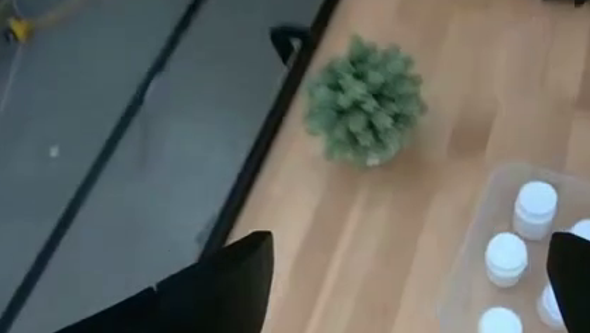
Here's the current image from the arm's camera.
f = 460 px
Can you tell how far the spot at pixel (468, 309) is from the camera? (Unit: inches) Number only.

18

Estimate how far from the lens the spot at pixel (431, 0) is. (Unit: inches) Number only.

27

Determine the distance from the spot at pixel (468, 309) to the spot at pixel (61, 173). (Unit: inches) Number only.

79

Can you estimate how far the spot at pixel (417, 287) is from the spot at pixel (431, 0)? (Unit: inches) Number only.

18

